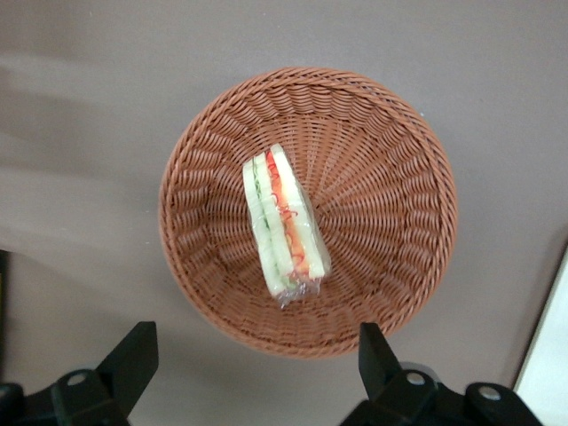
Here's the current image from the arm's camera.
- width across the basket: 11.4 inches
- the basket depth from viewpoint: 14.7 inches
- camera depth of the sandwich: 11.6 inches
